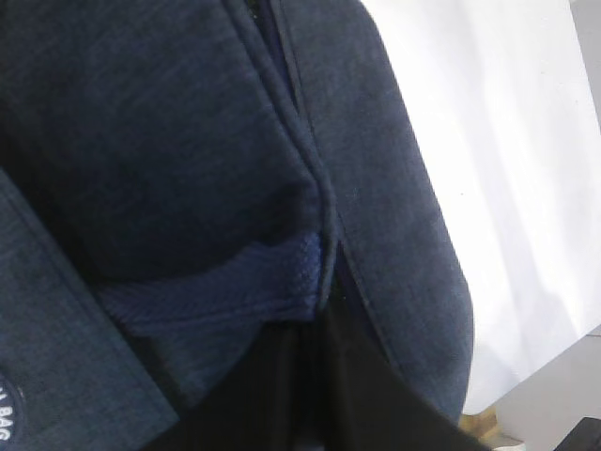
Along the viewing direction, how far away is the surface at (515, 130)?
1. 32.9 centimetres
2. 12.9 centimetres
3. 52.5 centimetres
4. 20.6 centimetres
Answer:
3
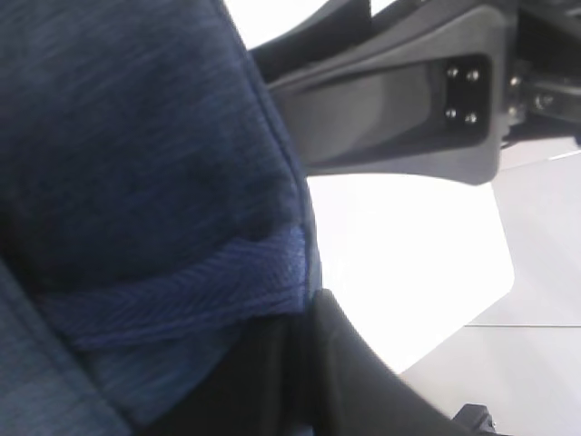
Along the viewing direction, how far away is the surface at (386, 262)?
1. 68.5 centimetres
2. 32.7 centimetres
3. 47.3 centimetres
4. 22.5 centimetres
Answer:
3
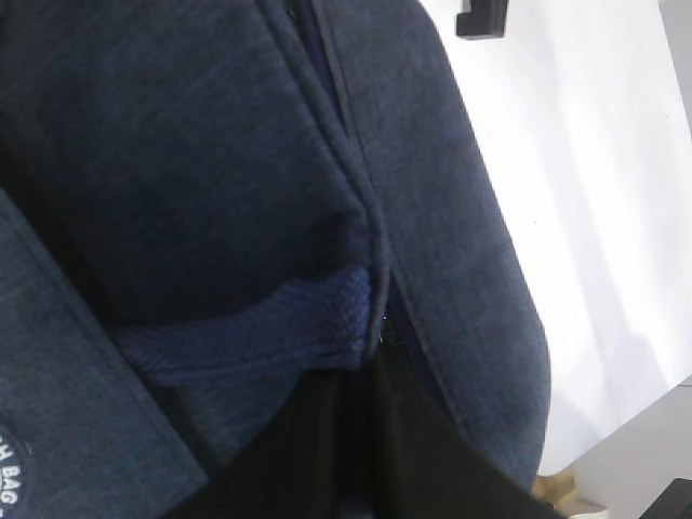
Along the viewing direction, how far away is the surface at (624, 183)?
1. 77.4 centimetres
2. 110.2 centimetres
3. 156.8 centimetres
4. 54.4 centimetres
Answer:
4
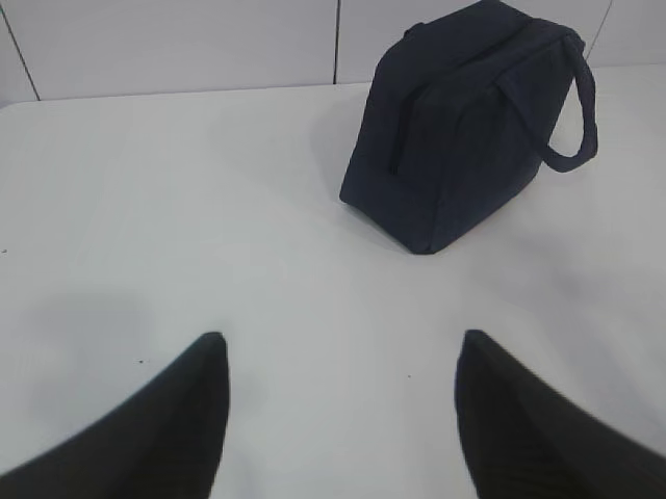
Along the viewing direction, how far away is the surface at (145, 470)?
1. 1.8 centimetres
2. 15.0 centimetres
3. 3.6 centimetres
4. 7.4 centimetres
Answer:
4
